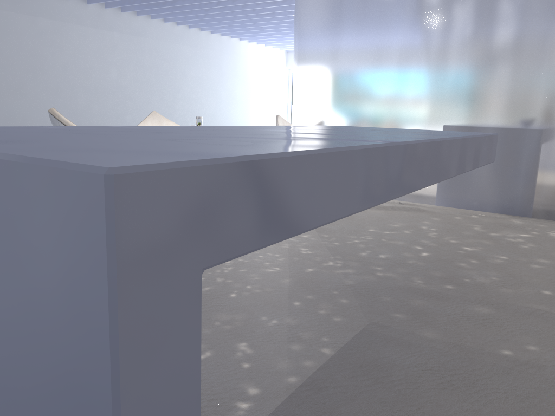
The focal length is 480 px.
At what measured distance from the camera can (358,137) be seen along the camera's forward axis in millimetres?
609

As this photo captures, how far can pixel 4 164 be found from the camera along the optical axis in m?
0.26

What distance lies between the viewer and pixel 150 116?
554 cm

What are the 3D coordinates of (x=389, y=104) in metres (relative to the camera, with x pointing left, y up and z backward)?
(-0.54, 0.50, -2.33)

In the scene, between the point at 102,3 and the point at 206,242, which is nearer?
the point at 206,242

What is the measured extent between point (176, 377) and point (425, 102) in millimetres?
2208

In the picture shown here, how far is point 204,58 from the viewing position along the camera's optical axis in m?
10.6

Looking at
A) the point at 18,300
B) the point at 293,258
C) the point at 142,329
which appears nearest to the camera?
the point at 142,329

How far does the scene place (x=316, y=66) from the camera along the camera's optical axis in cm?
253

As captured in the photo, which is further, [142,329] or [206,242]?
[206,242]

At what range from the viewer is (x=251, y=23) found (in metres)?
9.62

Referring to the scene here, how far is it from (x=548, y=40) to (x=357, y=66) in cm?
83

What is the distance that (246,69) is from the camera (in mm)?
11857

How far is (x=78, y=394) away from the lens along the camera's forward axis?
0.83 ft

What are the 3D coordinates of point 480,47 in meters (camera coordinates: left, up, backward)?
(-0.87, 0.69, -2.07)

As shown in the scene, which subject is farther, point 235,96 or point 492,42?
point 235,96

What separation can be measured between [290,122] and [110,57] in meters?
6.15

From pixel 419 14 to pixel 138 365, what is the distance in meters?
2.30

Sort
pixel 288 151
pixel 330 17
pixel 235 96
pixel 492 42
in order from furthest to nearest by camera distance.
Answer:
pixel 235 96, pixel 330 17, pixel 492 42, pixel 288 151

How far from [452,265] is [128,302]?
45.3 inches

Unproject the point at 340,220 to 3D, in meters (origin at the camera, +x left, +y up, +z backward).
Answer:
(-0.23, -0.05, -1.75)

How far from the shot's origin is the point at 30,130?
0.50 m

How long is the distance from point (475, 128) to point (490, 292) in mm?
1273
